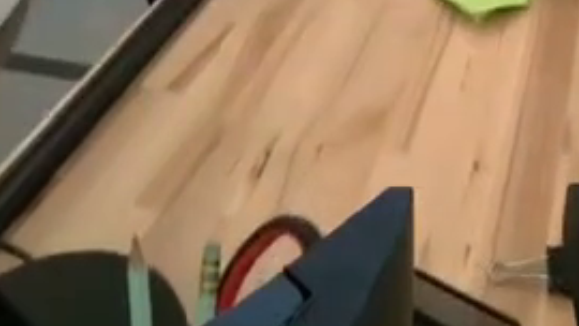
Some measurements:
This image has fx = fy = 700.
Question: Which object has the greater depth, the spot at pixel (91, 39) or the spot at pixel (13, 294)?
Answer: the spot at pixel (91, 39)

Question: Estimate the true distance between the spot at pixel (123, 249) and the spot at pixel (91, 39).
Answer: about 69.3 inches

Question: What's the range from the camera to the spot at pixel (123, 249)?
Answer: about 19.4 inches

Question: Please give distance of the spot at pixel (13, 294) from the spot at pixel (352, 129).
Answer: about 9.7 inches

Question: dist the spot at pixel (511, 316) to the spot at pixel (376, 254)?
Answer: about 14.0 inches

